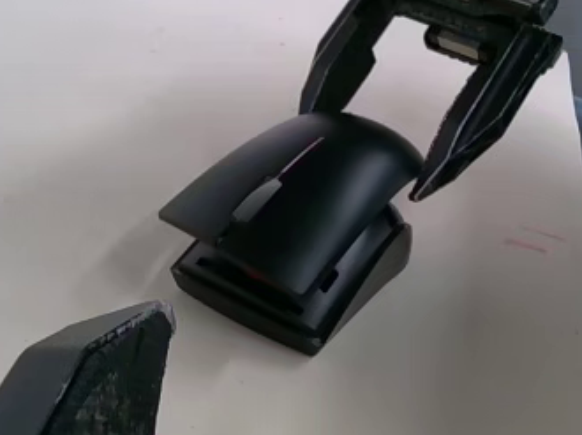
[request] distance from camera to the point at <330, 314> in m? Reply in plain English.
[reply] The camera sees the point at <330, 314> at a depth of 0.220 m.
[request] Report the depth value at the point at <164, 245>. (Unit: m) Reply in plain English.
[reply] The scene depth at the point at <164, 245> is 0.250 m.
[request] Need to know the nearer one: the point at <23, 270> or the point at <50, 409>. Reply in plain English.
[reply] Of the point at <23, 270> and the point at <50, 409>, the one in front from the camera's view is the point at <50, 409>.
